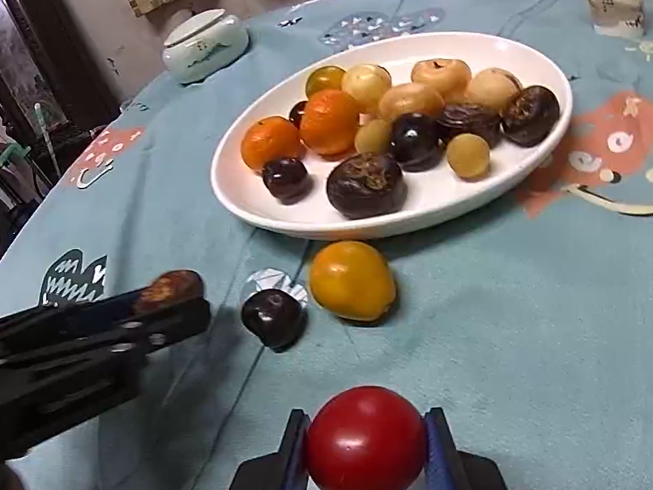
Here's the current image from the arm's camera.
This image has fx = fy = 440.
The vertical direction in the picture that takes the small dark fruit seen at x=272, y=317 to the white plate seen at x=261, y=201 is up.
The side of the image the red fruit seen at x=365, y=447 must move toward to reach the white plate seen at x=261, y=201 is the left.
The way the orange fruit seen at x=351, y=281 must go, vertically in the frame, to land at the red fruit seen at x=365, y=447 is down.
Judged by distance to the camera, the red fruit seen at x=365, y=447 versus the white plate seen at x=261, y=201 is closer.
